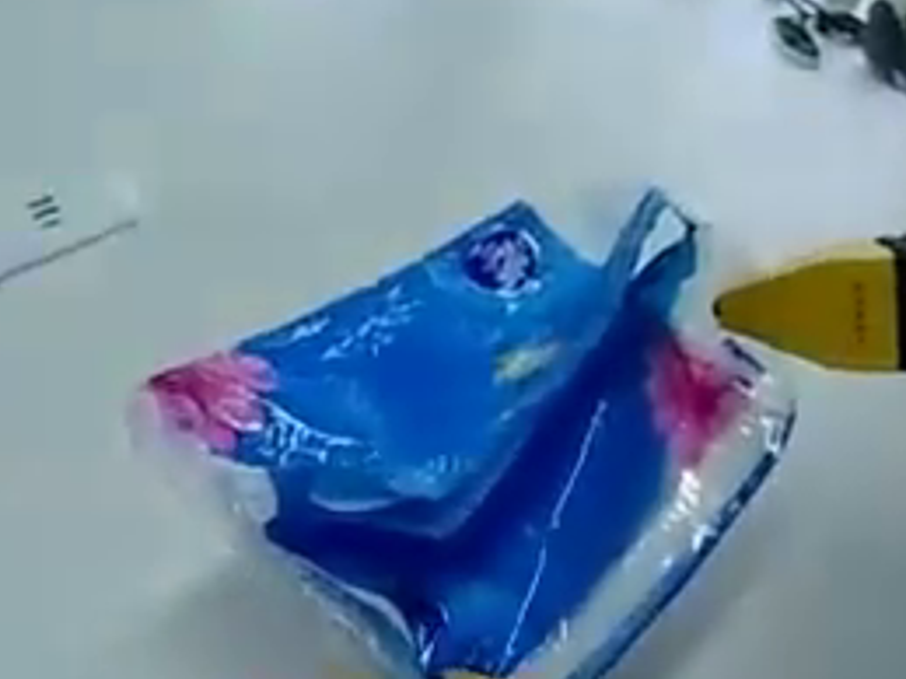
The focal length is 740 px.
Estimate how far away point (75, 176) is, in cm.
33.4
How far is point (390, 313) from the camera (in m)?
0.153
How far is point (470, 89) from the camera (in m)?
0.440
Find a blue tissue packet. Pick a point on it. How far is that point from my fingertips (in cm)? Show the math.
Where the fingertips would meet: at (379, 650), depth ≈ 12.4 cm
Blue tissue packet: at (487, 449), depth ≈ 13.9 cm
Forward = object depth - fingertip depth = 13.9 - 12.4 = 1.5 cm
Right of the fingertips ≈ 2.0 cm
Down from the fingertips ≈ -3.4 cm
Total distance = sqrt(forward^2 + right^2 + down^2) = sqrt(1.5^2 + 2.0^2 + (-3.4)^2) = 4.2 cm
